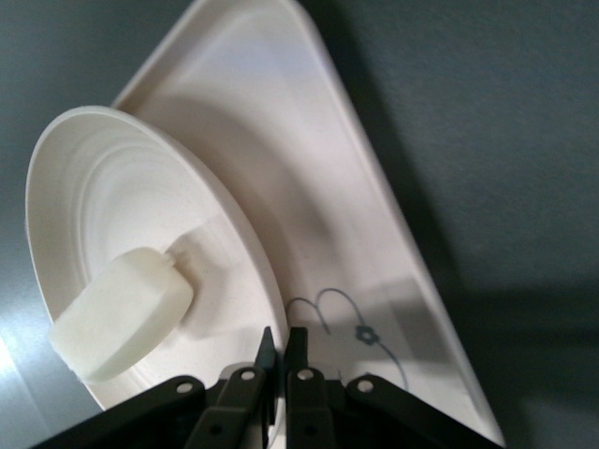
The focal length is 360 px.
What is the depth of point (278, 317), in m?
0.145
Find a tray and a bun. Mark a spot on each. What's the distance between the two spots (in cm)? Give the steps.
Tray: at (309, 187), depth: about 14.2 cm
Bun: at (123, 313), depth: about 17.7 cm
Difference across the image: about 10.8 cm
Depth difference = 17.7 - 14.2 = 3.5 cm
Total distance = sqrt(difference across the image^2 + depth difference^2) = sqrt(10.8^2 + 3.5^2) = 11.4 cm
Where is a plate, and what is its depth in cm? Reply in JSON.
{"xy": [104, 179], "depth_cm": 20.0}
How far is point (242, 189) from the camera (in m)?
0.161
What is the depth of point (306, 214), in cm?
14.6
